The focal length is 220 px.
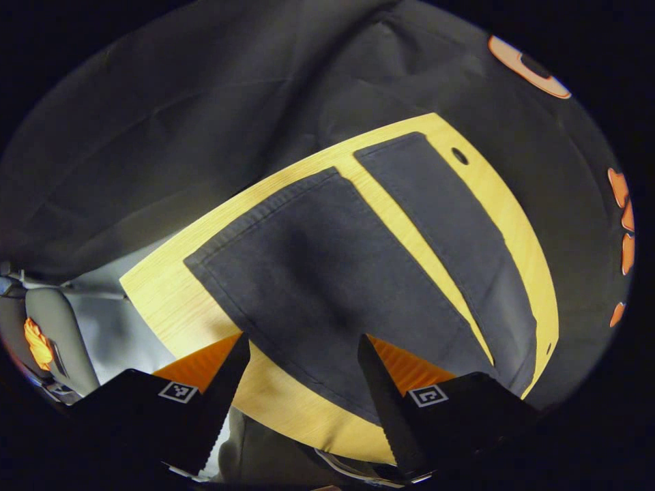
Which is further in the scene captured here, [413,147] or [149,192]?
[149,192]

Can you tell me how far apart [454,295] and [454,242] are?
95 millimetres

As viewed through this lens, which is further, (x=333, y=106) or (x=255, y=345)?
(x=333, y=106)

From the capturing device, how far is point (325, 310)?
23.4 cm

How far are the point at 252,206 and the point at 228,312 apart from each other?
5.60 inches

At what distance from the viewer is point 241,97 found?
0.393 meters

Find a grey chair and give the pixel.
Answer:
[54, 328]

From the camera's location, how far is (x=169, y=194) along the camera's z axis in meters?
0.628

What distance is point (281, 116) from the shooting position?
0.552 m

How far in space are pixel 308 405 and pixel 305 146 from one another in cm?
84.9

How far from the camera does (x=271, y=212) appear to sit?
250 millimetres

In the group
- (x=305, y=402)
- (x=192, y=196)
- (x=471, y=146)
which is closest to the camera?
(x=305, y=402)

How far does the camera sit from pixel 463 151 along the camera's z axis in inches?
16.09

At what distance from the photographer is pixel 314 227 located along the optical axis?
260mm

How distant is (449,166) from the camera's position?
361 mm

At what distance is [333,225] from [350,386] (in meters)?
0.226

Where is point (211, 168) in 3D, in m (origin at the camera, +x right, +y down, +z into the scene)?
(-0.393, -0.309, 0.632)

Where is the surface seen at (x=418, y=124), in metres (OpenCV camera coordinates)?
(0.211, -0.305, 0.388)
